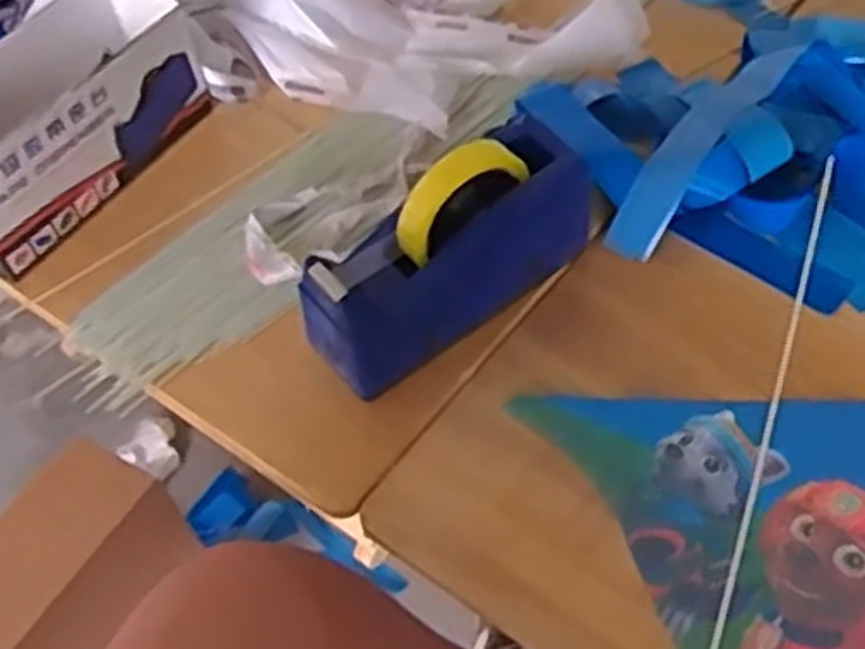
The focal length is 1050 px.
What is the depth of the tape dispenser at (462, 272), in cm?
71.6
